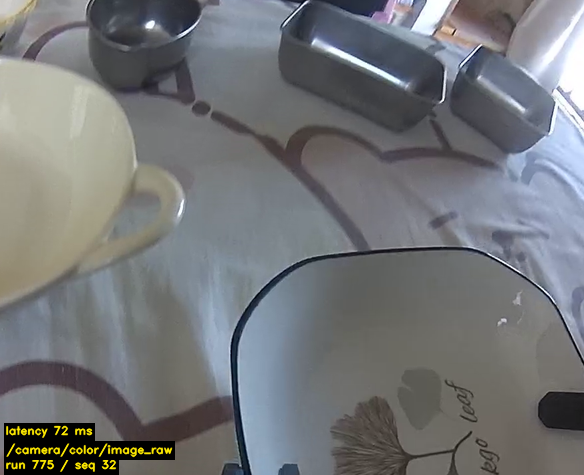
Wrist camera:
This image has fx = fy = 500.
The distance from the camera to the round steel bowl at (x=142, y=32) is 14.7 inches.
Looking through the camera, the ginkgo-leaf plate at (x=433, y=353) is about 8.4 inches away.
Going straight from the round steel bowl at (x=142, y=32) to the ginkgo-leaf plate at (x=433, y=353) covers 12.9 inches.
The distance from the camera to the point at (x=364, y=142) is 14.8 inches.
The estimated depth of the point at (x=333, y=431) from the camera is 7.2 inches.
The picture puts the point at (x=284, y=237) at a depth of 11.3 inches.
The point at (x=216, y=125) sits 13.1 inches from the camera.
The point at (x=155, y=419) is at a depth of 7.7 inches.
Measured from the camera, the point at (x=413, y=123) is 15.6 inches away.
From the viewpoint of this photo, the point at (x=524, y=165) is 17.9 inches away.
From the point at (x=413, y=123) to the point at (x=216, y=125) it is 6.4 inches.
